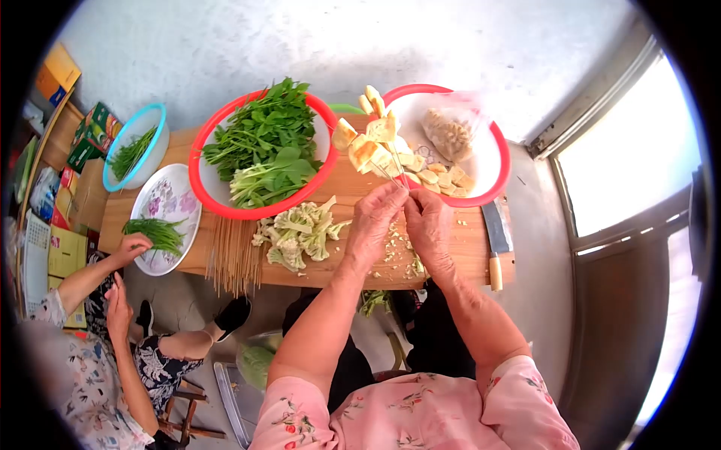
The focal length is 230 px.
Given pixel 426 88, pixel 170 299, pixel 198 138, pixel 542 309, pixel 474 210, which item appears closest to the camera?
pixel 198 138

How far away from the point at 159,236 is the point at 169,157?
1461 mm

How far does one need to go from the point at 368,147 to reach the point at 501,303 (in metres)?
0.83

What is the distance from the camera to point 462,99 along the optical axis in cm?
49.7

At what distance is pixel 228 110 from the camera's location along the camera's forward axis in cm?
46.9

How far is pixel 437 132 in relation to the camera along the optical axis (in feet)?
1.85

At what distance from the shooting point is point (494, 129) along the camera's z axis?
0.50 metres

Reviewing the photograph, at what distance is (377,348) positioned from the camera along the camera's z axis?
72.2 centimetres

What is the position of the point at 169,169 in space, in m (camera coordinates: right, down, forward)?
(-0.625, -0.182, 0.568)

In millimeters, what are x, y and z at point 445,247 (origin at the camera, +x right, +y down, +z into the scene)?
(120, 32, 294)

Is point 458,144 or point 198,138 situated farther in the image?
point 458,144

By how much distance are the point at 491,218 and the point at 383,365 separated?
58.5cm

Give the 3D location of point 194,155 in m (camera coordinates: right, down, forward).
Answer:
(-0.389, -0.164, 0.438)

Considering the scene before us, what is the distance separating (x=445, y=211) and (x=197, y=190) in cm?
49.0

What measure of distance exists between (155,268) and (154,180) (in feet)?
1.03

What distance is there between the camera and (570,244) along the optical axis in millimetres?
851

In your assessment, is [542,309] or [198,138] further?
[542,309]

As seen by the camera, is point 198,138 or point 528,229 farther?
point 528,229

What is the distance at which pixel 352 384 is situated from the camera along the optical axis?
41.7cm

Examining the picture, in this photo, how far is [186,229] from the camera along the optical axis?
0.52 metres

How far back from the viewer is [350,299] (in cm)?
30.6

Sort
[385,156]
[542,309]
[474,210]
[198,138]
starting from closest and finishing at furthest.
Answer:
[385,156] < [198,138] < [474,210] < [542,309]

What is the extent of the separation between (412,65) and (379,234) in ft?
2.22
